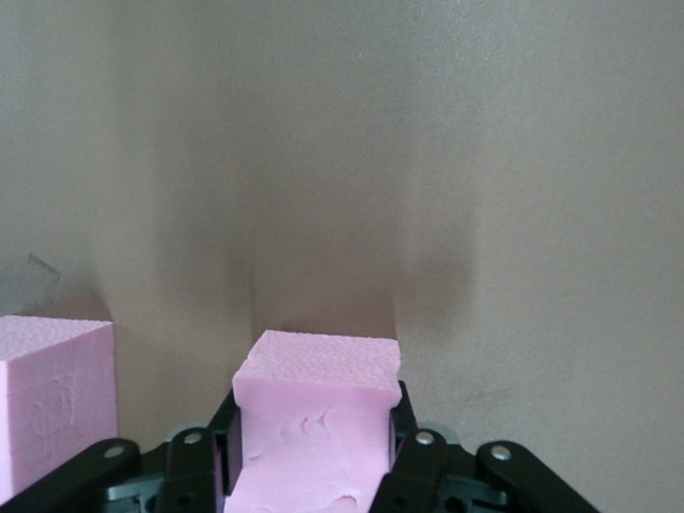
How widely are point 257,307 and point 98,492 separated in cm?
10.5

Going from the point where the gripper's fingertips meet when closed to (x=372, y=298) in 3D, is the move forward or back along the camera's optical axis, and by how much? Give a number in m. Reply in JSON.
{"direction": "forward", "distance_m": 0.023}

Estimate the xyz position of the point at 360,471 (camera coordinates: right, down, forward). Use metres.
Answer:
(0.005, 0.068, 0.132)

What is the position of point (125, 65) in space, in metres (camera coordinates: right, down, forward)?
(-0.103, -0.091, 0.192)

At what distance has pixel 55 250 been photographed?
0.205 metres

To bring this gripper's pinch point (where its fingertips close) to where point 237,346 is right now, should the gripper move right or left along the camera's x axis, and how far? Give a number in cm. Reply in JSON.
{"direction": "left", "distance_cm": 4.1}

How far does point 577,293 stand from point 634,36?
0.346ft

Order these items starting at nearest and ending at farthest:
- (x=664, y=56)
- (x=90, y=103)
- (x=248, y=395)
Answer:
(x=248, y=395) < (x=664, y=56) < (x=90, y=103)

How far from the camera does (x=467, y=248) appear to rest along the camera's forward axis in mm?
180

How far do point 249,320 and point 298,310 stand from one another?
2.4 centimetres

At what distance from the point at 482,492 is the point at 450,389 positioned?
85mm

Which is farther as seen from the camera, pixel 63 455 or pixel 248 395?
pixel 63 455

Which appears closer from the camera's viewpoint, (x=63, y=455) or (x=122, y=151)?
(x=63, y=455)

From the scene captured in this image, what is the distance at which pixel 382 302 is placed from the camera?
7.35 inches

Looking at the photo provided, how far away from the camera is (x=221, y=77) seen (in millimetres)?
187

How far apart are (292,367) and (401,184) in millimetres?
91

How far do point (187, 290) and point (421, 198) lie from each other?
11.8cm

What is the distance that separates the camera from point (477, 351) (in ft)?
0.601

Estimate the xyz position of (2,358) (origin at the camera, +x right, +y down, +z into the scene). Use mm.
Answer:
(-124, 35, 149)

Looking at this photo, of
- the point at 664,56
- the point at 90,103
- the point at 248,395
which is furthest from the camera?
the point at 90,103

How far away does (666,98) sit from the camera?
16.5 cm

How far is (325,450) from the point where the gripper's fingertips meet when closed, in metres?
0.032

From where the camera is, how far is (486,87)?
0.568ft

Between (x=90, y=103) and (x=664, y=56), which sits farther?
(x=90, y=103)

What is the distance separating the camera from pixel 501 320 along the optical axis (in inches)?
7.11

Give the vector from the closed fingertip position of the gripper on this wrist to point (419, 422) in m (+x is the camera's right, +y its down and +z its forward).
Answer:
(0.044, 0.011, 0.023)

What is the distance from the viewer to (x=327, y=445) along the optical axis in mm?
132
